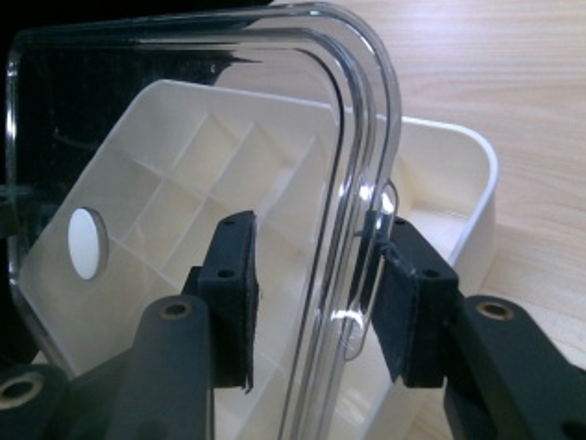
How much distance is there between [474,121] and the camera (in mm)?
262

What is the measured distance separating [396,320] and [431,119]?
22.7 cm

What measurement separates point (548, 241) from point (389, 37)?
0.21 meters

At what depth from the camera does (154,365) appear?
0.06 m

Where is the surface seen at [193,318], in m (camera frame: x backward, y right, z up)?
(-0.066, -0.017, -0.016)

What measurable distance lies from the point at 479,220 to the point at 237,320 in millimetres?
120

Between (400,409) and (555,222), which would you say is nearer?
(400,409)

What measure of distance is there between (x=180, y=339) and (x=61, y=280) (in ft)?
0.95

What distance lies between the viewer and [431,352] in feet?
0.25

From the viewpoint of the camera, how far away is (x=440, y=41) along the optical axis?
305 mm

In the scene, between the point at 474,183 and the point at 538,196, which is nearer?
the point at 474,183

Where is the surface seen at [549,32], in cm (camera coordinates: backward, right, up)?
(-26.4, 16.5, 12.1)

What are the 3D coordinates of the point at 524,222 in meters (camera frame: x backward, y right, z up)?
(-0.220, 0.123, -0.001)

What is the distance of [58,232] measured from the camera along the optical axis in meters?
0.30

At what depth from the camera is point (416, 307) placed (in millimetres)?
75

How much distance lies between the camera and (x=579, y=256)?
0.20 meters

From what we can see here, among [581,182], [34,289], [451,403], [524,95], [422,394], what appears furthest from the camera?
[34,289]

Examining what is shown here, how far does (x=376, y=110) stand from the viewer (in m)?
0.09

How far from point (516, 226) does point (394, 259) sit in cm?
16.8

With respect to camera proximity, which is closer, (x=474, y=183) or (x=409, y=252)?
(x=409, y=252)

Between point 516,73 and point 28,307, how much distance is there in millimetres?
367

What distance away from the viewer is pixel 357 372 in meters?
0.22

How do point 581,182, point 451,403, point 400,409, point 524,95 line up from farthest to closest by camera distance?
1. point 524,95
2. point 581,182
3. point 400,409
4. point 451,403
